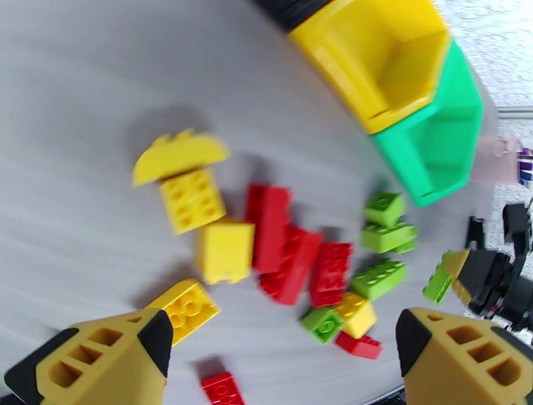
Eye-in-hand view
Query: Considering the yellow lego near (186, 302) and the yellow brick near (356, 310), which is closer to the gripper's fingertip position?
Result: The yellow lego.
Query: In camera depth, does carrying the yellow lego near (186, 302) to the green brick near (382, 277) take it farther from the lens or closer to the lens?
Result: Farther.
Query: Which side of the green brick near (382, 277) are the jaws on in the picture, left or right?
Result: Left.
